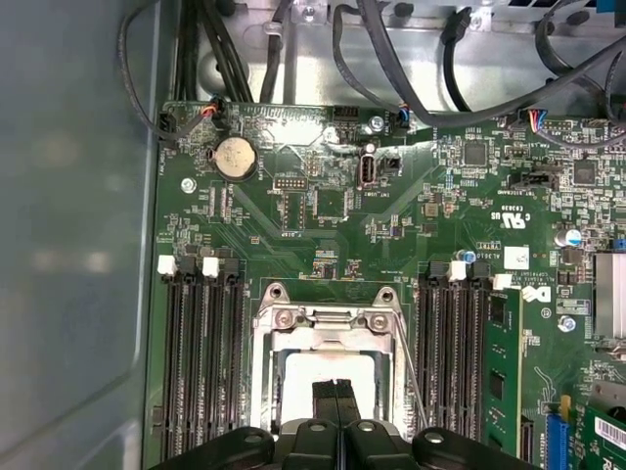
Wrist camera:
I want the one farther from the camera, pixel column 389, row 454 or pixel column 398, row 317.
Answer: Pixel column 398, row 317 is further away.
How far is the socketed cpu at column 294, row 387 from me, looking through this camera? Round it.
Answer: Looks like 0.18 m.
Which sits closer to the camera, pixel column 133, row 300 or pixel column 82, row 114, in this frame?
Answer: I'd say pixel column 82, row 114.
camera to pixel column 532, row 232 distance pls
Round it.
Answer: Estimated at 0.20 m.
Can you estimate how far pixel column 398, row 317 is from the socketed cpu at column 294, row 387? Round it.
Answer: That's roughly 0.06 m.
